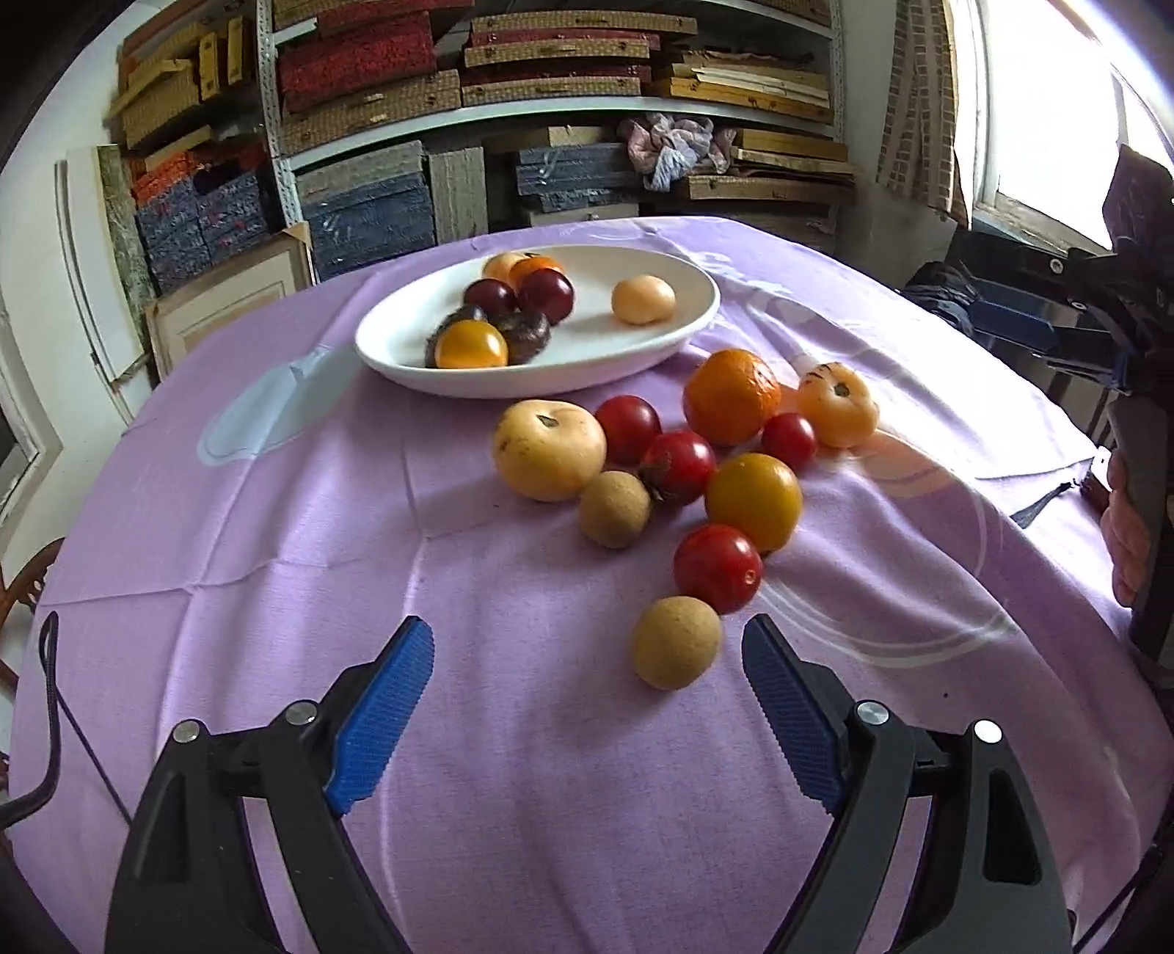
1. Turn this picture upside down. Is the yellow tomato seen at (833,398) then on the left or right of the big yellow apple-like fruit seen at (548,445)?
Left
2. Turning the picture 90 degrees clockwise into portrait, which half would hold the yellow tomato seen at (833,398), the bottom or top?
Bottom
